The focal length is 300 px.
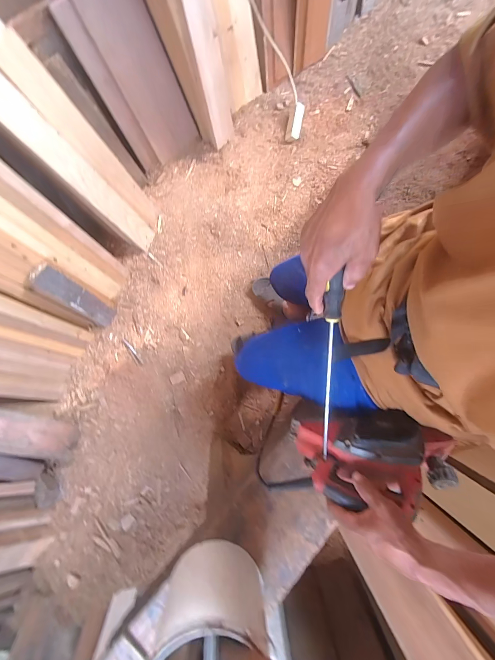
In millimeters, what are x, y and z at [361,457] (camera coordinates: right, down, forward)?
(179, 199, 486)

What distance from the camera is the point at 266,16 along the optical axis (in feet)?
3.398

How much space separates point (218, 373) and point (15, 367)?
690 millimetres

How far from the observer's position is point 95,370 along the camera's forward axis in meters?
1.176

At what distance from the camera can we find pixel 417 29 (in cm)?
147.9

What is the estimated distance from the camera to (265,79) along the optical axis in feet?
4.190

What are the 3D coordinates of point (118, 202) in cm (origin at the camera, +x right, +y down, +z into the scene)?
(-47.0, -46.4, 102.9)

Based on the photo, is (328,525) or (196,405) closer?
(328,525)

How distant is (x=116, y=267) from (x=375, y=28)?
1.804 m

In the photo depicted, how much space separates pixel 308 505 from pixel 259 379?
0.258 metres

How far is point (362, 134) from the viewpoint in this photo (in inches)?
53.90

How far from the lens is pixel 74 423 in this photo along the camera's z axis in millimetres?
1138

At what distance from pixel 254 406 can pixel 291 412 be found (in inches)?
20.72

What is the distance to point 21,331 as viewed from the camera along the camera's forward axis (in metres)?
0.922

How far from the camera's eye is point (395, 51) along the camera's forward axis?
1428 millimetres

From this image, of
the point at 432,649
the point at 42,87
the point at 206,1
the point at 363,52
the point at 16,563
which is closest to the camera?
the point at 432,649

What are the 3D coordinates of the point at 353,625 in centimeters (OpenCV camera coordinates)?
(28.0, 78.1, 84.5)

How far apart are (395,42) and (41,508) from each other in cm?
258.0

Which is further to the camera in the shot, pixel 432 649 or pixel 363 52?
pixel 363 52

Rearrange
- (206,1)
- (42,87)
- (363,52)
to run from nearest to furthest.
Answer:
(42,87) < (206,1) < (363,52)

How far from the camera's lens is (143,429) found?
114.6 cm

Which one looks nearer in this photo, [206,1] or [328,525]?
[328,525]

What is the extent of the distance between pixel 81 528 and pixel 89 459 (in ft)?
0.719
